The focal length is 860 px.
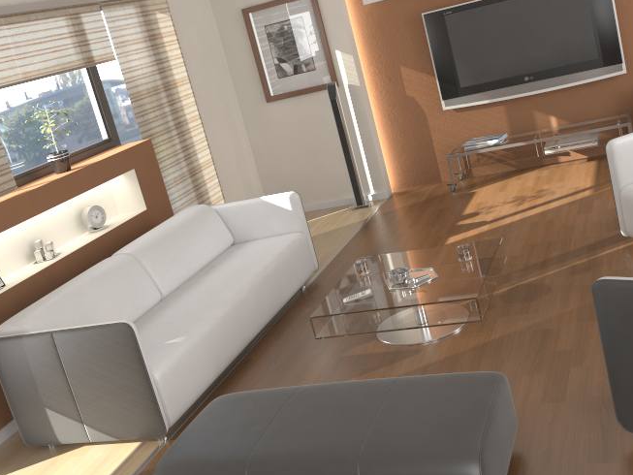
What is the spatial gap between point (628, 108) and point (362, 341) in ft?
12.6

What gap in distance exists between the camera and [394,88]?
311 inches

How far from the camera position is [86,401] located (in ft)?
14.0

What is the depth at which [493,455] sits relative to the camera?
2928 millimetres

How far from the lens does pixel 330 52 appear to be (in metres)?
7.72

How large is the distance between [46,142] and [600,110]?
456 centimetres

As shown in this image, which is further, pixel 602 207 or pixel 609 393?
pixel 602 207

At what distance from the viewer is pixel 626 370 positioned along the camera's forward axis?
10.1 ft

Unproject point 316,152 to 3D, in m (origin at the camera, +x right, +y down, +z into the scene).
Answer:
(0.00, -0.80, 8.09)

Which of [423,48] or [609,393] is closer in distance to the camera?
[609,393]

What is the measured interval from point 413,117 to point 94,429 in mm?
4623

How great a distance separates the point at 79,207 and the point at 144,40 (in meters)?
1.58

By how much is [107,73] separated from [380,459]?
15.5 ft

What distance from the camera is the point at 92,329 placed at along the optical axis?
4.10 metres

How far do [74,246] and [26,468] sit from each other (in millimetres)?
1736

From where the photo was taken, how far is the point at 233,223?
6.19m

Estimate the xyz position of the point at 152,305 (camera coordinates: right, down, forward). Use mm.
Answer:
(-979, 408, 5178)

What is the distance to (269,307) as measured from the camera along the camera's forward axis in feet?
17.4

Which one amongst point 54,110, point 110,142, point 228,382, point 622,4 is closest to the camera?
point 228,382

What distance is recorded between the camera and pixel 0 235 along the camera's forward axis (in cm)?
534

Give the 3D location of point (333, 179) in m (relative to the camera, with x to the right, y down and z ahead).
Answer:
(0.17, -0.55, 8.13)

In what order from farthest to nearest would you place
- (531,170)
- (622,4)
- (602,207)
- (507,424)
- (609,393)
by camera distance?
1. (531,170)
2. (622,4)
3. (602,207)
4. (609,393)
5. (507,424)

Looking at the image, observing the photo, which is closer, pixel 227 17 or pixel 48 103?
pixel 48 103
